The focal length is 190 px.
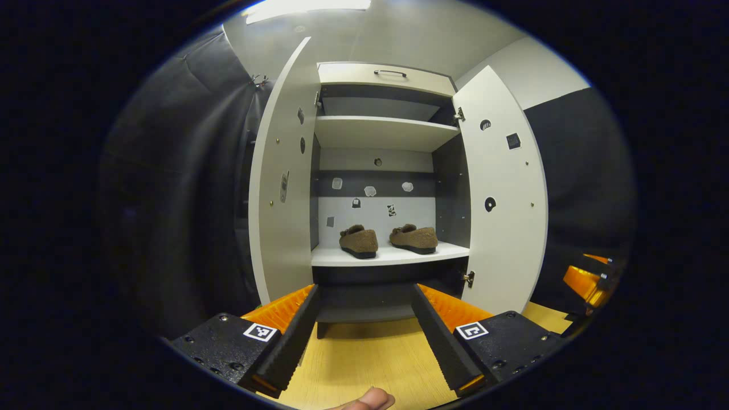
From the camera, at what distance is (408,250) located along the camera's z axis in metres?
0.539

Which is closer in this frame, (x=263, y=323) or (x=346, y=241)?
(x=263, y=323)

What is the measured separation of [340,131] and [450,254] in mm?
539

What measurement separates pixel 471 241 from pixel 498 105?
17.17 inches

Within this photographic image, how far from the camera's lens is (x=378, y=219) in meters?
0.692

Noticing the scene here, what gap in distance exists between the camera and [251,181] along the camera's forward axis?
0.178m

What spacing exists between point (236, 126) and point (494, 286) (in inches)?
46.39

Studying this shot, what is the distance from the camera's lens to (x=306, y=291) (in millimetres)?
132

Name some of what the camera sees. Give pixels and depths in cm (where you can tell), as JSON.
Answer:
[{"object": "yellow wooden floor", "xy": [364, 359]}, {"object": "white shelf", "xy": [393, 257], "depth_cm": 47.2}]

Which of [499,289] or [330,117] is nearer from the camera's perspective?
[499,289]

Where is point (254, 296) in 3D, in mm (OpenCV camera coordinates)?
(-520, 484, 659)

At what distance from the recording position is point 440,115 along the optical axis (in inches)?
23.28

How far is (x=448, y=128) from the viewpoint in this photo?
1.607 ft

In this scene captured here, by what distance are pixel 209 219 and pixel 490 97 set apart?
3.275ft

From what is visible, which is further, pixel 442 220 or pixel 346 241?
pixel 442 220

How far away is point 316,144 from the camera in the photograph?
0.585m

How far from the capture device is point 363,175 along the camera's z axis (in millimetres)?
683

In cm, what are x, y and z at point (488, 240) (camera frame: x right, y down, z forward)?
(31.6, 9.4, 37.6)
